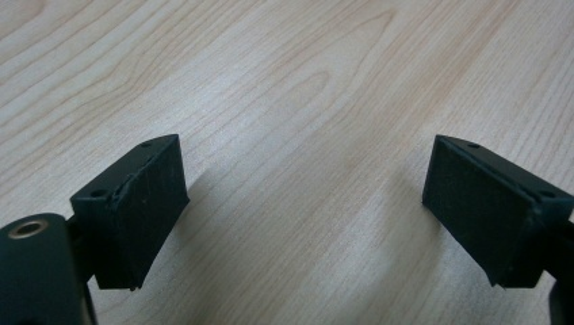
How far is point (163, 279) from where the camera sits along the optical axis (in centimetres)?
9.1

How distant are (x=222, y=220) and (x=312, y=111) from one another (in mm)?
53

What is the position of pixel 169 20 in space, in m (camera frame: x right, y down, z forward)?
(-0.053, -0.064, 0.132)

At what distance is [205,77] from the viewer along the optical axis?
12.0cm

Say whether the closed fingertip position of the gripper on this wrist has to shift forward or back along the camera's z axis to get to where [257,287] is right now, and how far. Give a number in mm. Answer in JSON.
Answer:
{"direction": "back", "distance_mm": 17}

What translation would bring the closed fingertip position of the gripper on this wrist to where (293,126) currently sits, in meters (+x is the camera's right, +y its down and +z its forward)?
(-0.002, -0.009, 0.005)

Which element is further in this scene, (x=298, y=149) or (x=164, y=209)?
(x=298, y=149)

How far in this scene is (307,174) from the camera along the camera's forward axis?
10.5 centimetres

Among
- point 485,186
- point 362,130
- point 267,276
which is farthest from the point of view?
point 362,130

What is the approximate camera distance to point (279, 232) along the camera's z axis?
0.318 feet

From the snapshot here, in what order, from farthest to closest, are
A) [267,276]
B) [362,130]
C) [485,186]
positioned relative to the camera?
[362,130] → [267,276] → [485,186]

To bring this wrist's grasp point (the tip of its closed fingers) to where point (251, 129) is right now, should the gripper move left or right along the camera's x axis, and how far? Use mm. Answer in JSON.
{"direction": "left", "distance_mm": 18}

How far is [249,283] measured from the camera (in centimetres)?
9.1

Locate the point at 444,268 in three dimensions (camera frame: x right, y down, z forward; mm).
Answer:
(50, 34, 93)

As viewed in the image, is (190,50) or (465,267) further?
(190,50)

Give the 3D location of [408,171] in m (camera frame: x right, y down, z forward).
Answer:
(0.044, 0.003, 0.106)

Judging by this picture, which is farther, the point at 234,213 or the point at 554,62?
the point at 554,62

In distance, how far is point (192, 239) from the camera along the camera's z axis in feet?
0.31

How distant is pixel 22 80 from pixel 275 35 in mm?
105

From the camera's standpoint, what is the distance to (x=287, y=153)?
0.11m

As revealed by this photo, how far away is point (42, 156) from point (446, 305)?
0.479ft

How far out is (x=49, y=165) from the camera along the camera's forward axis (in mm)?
105

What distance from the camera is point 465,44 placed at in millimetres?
130

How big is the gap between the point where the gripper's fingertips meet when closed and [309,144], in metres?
0.005

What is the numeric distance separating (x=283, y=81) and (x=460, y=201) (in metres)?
0.08

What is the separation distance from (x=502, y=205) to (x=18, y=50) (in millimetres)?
182

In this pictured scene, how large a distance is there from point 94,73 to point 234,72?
2.29 inches
